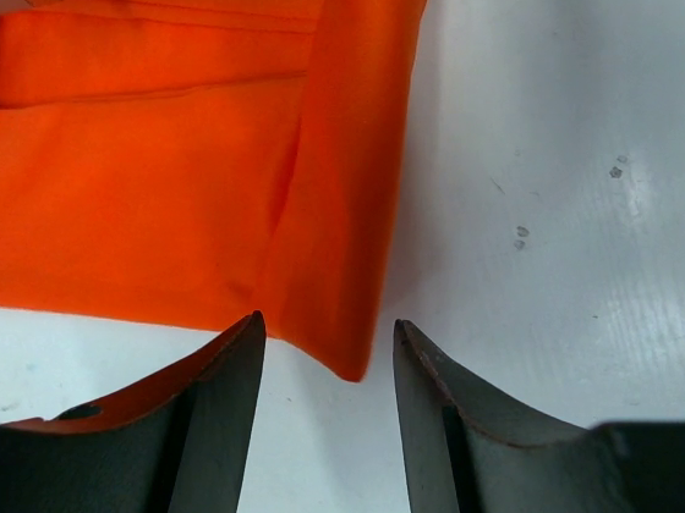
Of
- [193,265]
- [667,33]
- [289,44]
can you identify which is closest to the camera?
[667,33]

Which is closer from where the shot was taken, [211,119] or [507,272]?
[507,272]

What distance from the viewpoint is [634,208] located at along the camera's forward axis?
175 mm

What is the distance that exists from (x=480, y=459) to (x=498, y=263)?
0.484ft

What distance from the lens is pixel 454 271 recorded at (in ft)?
0.645

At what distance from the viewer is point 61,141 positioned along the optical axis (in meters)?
0.232

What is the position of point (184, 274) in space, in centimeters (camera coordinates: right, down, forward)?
(-7.6, 0.9, 23.1)

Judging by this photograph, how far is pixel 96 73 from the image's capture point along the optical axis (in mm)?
225

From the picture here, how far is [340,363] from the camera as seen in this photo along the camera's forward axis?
19.1cm

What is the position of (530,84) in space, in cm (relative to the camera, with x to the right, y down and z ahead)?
(7.1, -6.5, 18.0)

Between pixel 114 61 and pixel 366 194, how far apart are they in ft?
0.448

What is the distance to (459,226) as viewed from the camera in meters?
0.194

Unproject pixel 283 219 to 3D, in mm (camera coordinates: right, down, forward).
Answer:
(-26, -16, 208)

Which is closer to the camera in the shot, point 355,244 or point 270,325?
point 355,244

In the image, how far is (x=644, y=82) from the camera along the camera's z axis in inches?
6.70

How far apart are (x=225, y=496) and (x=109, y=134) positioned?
0.183 metres

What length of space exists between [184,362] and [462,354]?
0.130 meters

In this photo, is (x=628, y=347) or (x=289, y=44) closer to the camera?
(x=628, y=347)

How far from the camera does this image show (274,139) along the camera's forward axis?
206 mm

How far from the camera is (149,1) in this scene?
0.209m

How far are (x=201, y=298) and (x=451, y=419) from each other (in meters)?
0.178

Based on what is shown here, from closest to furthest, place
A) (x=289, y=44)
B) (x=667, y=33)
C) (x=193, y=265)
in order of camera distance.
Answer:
(x=667, y=33) → (x=289, y=44) → (x=193, y=265)

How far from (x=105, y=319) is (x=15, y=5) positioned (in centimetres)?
14.6
